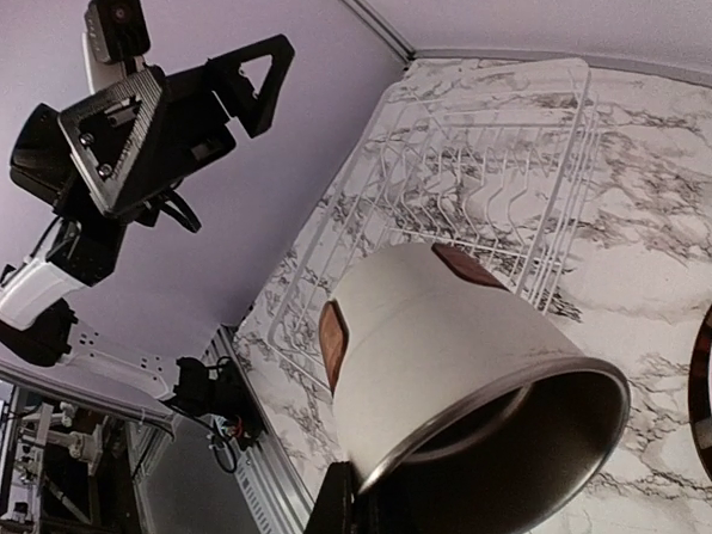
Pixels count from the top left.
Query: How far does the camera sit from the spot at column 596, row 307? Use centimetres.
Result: 35.4 cm
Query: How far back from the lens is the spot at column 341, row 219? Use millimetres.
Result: 717 mm
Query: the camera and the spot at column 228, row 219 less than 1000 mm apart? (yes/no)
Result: yes
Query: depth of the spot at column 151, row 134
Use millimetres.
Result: 172 mm
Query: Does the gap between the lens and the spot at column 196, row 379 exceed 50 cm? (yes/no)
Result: yes
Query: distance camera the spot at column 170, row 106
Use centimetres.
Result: 23.7 cm
